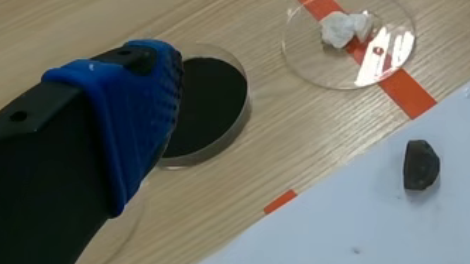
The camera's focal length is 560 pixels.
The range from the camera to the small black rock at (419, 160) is 29.6 centimetres.
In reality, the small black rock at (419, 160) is 1.9 centimetres wide.
